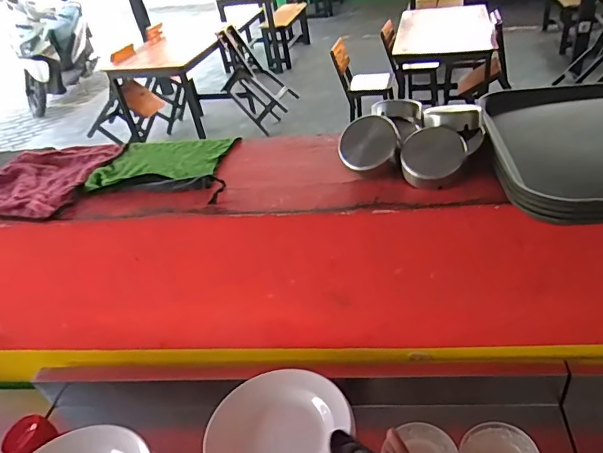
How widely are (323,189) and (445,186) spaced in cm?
19.0

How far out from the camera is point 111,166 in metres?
0.928

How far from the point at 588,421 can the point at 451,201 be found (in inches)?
20.15

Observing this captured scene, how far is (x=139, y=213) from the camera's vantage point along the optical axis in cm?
76.5

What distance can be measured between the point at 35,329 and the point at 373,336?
663 millimetres

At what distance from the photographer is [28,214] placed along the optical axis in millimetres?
797

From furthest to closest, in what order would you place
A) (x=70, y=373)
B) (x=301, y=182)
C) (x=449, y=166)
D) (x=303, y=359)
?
(x=70, y=373) → (x=303, y=359) → (x=301, y=182) → (x=449, y=166)

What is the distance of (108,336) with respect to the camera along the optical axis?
3.114ft

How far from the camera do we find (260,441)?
0.705 metres

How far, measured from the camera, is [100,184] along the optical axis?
85.7cm

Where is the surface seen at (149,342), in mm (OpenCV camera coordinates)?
(-295, 233, 944)

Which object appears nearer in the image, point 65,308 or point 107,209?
point 107,209

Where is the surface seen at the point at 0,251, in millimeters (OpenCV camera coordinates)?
(-487, 45, 830)

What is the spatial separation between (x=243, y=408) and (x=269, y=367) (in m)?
0.165

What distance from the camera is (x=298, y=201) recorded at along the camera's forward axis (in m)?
0.725

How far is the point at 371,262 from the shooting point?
73.0cm

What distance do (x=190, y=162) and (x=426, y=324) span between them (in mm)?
523

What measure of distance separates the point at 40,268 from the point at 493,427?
2.618 feet

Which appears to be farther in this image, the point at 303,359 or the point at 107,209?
the point at 303,359

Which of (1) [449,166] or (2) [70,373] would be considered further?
(2) [70,373]

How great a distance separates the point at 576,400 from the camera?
2.555ft

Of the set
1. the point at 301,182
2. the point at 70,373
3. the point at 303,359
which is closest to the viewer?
the point at 301,182

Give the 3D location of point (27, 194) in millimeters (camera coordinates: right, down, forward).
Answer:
(-459, -49, 863)
